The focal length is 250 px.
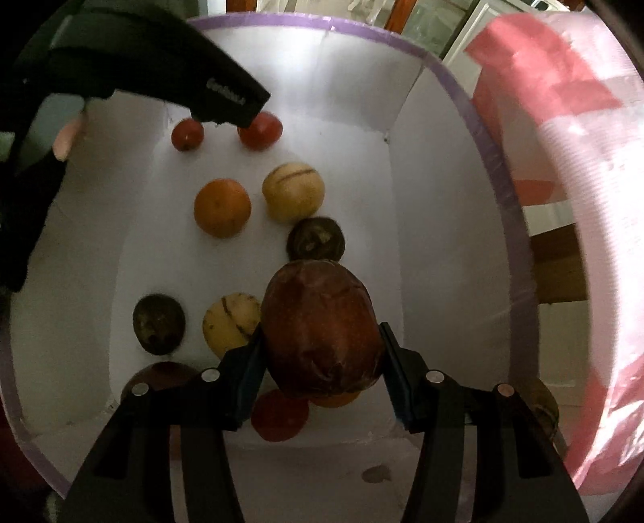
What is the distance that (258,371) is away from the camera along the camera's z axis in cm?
9.1

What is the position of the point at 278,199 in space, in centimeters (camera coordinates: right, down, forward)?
(-3.0, -4.6, 16.1)

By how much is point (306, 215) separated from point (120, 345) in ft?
0.614

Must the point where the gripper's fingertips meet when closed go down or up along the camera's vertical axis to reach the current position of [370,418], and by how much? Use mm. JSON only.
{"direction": "down", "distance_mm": 87}

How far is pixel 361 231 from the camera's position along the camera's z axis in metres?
0.194

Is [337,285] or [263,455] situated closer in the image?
[337,285]

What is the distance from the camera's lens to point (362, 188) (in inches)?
7.84

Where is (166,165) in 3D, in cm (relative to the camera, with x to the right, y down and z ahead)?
(-13.6, -8.8, 17.1)

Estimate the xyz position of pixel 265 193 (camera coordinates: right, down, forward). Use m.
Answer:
(-0.041, -0.052, 0.167)

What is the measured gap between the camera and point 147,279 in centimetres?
15.4

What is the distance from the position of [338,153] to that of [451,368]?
191 millimetres

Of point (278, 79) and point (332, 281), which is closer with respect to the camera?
point (332, 281)

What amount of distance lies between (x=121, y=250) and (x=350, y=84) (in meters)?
0.236

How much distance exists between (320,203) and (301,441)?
0.184 meters

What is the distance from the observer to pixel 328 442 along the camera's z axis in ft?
0.537

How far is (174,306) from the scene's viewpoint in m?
0.154

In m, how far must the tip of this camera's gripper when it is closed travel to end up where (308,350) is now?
0.046

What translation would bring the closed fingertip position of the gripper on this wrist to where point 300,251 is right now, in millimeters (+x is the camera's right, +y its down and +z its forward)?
(-17, -47, 43)

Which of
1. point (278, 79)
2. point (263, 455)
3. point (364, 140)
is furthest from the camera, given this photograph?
point (364, 140)

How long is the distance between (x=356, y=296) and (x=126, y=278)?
174mm

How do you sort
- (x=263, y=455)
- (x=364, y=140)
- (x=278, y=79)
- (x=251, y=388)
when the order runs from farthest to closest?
(x=364, y=140) > (x=278, y=79) > (x=263, y=455) > (x=251, y=388)

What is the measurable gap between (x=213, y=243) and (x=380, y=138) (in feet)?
0.599

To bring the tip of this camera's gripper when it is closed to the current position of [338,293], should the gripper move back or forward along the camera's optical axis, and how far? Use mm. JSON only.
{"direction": "back", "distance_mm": 35}

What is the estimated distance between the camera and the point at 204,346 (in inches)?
6.20

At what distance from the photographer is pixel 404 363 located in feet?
0.274

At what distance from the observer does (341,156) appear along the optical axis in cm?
20.0
